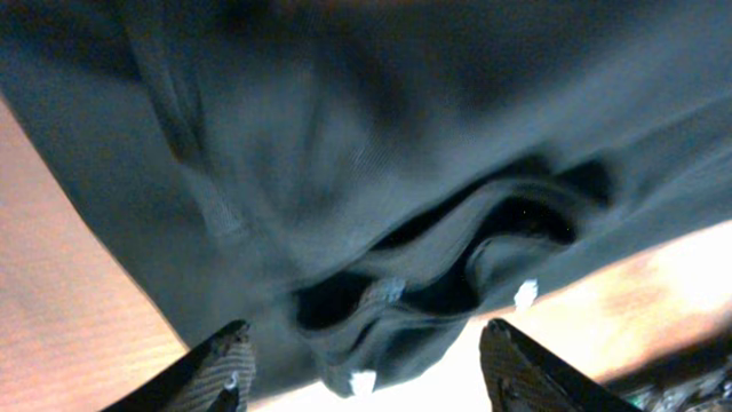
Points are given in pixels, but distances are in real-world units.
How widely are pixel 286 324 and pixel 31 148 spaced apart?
0.402 ft

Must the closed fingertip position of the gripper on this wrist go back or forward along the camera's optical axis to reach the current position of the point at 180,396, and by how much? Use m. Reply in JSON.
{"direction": "back", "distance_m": 0.035}

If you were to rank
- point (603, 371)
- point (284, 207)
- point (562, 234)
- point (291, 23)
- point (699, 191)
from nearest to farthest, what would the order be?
point (291, 23) → point (284, 207) → point (562, 234) → point (699, 191) → point (603, 371)

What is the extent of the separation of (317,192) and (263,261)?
5.1 cm

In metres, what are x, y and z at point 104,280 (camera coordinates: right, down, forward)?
(-0.111, 0.031, 0.154)

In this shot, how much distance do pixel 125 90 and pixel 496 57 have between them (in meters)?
0.116

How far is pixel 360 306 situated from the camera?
0.168 metres

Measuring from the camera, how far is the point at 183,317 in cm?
17.5

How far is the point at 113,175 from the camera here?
13.3 cm

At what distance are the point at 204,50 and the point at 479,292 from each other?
0.150 meters

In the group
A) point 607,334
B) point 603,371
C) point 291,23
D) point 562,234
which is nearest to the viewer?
point 291,23

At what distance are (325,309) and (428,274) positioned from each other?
51 millimetres

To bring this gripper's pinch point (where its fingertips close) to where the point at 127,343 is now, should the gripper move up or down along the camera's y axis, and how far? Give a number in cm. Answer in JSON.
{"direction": "down", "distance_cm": 3.1}

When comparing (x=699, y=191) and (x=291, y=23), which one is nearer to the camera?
(x=291, y=23)

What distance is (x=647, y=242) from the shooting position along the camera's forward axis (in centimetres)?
22.3

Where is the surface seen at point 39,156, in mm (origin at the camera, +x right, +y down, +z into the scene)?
(-110, -17, 123)

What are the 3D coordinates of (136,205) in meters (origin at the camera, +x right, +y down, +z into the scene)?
(-0.089, -0.001, 0.141)

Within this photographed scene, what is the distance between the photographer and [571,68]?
0.347 feet

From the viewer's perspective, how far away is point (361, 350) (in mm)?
184

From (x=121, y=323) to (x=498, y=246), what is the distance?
17.4 cm

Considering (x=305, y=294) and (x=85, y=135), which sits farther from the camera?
(x=305, y=294)

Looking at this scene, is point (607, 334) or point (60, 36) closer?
point (60, 36)

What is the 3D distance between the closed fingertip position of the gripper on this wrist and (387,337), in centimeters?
9.7

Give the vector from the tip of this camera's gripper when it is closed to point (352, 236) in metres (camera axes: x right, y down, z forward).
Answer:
(-0.005, -0.024, 0.033)

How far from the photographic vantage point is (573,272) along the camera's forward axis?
0.716ft

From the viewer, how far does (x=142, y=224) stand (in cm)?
14.5

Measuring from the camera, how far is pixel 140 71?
0.114 m
